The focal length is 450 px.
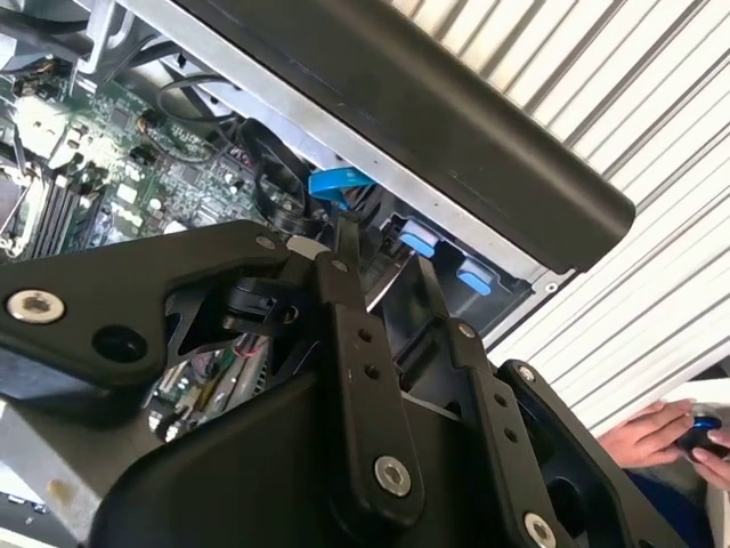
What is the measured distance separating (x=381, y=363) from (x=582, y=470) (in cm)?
4.9

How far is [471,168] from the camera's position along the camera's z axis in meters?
0.162

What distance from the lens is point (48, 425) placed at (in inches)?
2.54

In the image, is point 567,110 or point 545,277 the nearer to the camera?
point 545,277

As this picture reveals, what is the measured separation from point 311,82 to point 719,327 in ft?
1.345

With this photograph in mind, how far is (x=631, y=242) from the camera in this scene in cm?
34.8

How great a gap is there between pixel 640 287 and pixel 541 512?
35.9 centimetres

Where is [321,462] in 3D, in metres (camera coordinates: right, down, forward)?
(-0.007, 0.030, 0.071)

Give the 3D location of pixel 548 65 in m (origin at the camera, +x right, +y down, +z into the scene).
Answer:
(0.118, -0.132, 0.286)

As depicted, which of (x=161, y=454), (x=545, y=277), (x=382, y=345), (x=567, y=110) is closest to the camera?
(x=161, y=454)

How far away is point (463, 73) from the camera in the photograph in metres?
0.154

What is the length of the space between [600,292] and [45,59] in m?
0.448

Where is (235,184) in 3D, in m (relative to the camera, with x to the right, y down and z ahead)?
(-0.095, -0.065, 0.334)

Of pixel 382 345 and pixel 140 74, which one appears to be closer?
pixel 382 345

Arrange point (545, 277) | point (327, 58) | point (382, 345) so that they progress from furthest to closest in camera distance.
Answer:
point (545, 277), point (327, 58), point (382, 345)

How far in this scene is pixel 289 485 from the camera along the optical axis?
65 mm

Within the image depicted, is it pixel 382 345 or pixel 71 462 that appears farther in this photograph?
pixel 382 345

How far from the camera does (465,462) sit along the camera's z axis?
84 millimetres

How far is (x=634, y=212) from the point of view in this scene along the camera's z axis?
0.172 meters

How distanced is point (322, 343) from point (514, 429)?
42 mm

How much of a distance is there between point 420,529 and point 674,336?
1.373 ft

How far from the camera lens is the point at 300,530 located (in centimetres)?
6.1

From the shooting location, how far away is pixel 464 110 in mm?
154
